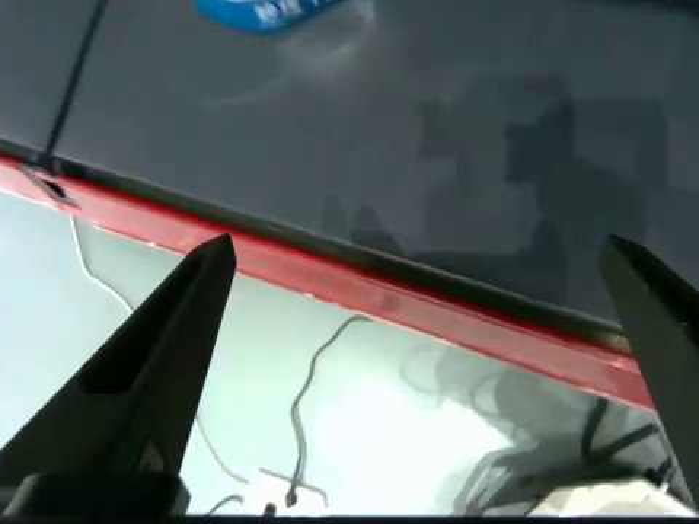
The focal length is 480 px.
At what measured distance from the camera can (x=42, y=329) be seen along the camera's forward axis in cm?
133.5

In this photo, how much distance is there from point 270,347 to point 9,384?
30.78 inches

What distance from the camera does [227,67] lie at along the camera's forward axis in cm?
23.4

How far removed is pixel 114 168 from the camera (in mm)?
242

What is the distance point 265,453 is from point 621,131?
1.146 meters

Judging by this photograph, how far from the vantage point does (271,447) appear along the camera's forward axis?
45.32 inches

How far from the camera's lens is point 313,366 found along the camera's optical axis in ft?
3.708

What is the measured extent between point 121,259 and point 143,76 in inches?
44.89

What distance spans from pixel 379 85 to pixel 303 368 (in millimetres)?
985

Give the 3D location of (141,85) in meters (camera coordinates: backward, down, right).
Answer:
(-0.245, -0.089, -0.104)

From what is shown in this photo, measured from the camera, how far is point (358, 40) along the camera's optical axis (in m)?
0.219

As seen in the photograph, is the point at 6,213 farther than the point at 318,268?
Yes

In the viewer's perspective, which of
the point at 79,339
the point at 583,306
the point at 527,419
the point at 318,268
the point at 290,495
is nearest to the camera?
the point at 583,306

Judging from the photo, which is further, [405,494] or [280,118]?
[405,494]

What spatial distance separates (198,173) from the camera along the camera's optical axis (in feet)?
0.754

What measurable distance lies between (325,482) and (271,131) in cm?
106.9

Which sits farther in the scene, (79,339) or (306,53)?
(79,339)

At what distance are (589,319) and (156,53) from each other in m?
0.240

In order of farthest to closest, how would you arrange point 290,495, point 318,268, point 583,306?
point 290,495
point 318,268
point 583,306

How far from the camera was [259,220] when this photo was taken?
0.720 ft

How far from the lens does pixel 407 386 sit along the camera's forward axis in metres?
1.069

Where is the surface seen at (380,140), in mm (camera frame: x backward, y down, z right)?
(-209, -53, 14)

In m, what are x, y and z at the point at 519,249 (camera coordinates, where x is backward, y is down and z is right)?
(-0.188, -0.005, 0.069)
